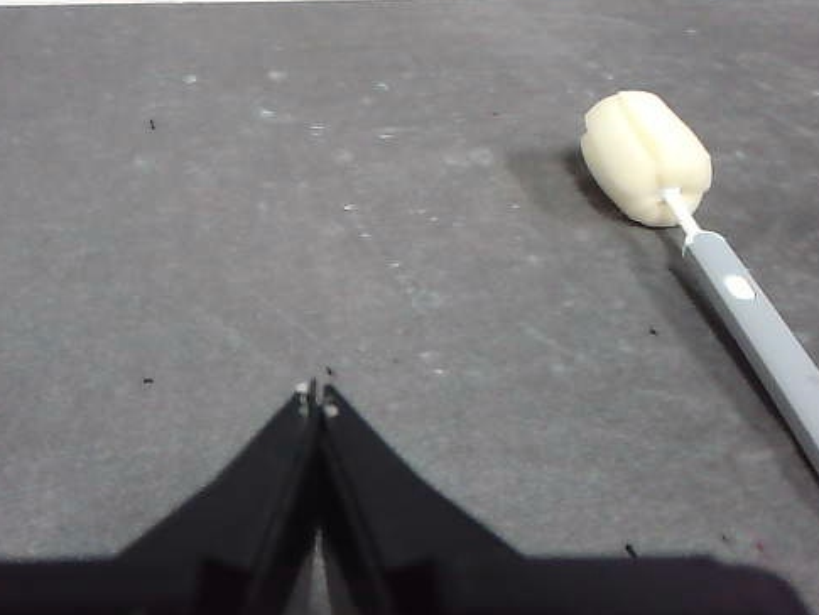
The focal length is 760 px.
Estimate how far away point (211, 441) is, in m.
0.28
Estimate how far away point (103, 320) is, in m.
0.33
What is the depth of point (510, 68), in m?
0.61
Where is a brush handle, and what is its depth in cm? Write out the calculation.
Pixel: (789, 374)
Opposite edges: (760, 379), (804, 351)
Apparent size = √((804 − 760)² + (379 − 351)²) = 52 px
True size ≈ 2.0 cm
Depth = focal length × true size ÷ apparent size = 760 × 2.0 ÷ 52 = 29.2 cm
